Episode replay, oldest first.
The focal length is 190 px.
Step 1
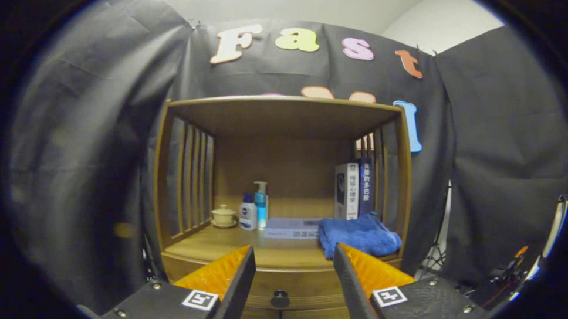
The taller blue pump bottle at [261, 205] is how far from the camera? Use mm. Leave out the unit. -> 603
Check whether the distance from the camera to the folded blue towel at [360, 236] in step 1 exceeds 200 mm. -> yes
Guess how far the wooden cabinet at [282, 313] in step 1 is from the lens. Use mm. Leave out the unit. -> 272
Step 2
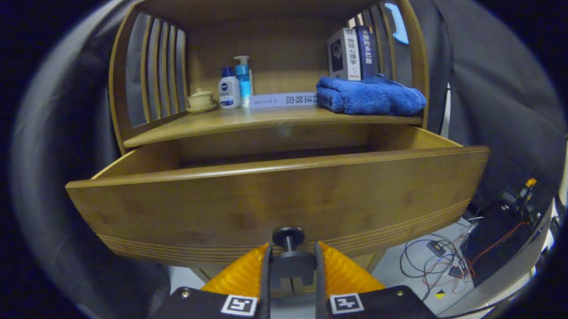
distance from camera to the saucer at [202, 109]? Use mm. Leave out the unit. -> 478
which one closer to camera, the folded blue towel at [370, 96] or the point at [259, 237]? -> point at [259, 237]
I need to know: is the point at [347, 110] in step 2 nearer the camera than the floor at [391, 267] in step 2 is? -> yes
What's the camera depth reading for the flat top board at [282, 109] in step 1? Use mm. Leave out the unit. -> 445
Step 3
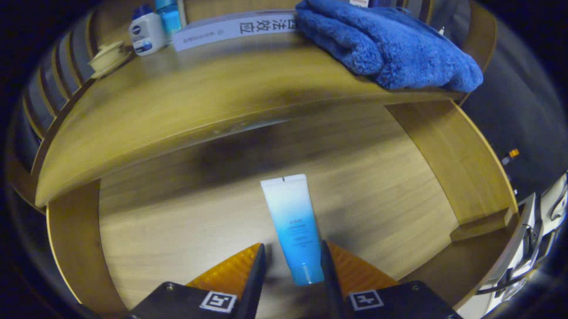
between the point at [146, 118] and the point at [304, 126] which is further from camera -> point at [304, 126]
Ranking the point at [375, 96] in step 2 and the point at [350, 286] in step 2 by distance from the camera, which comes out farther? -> point at [375, 96] in step 2
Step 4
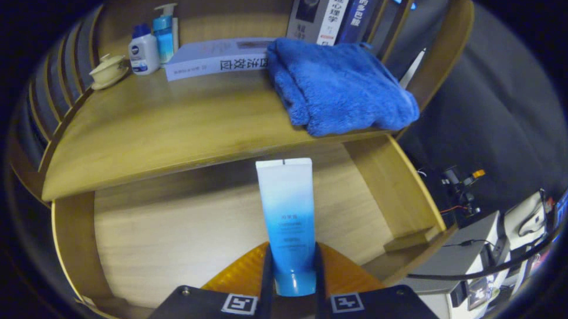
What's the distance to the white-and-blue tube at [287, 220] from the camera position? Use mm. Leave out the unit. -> 123
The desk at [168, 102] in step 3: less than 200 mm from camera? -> yes
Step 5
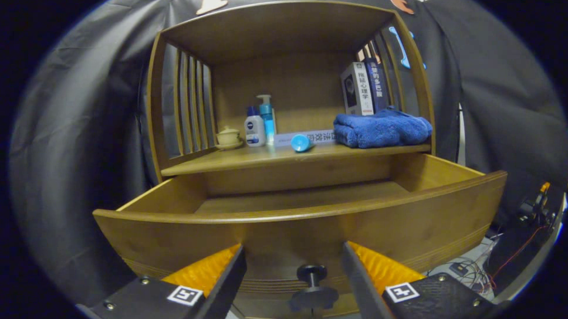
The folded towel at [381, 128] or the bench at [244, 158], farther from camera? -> bench
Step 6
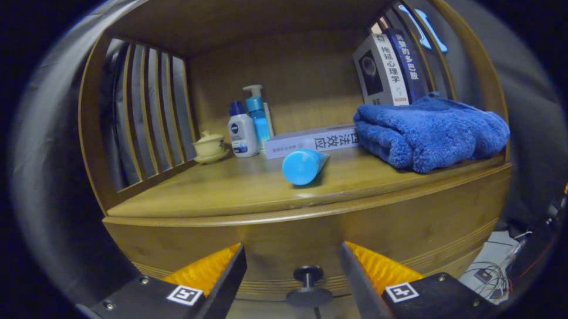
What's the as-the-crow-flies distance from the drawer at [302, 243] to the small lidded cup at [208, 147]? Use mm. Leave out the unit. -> 374
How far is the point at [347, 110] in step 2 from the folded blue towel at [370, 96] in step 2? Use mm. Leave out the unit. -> 44
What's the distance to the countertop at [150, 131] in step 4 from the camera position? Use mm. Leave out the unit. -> 178
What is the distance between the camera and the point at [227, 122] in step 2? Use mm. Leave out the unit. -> 274
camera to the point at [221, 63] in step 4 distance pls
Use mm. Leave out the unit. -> 253
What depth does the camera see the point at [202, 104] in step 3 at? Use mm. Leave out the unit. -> 111
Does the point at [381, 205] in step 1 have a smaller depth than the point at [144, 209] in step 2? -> no
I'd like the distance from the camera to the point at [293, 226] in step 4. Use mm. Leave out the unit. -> 123
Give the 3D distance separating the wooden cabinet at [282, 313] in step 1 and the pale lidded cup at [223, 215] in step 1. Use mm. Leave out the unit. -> 388
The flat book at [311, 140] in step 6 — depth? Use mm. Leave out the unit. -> 357
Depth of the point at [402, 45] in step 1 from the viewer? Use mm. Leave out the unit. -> 1069
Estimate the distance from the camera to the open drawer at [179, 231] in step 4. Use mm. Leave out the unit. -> 218
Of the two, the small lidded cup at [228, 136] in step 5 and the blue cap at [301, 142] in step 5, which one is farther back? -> small lidded cup
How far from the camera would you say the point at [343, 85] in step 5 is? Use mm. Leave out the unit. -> 580
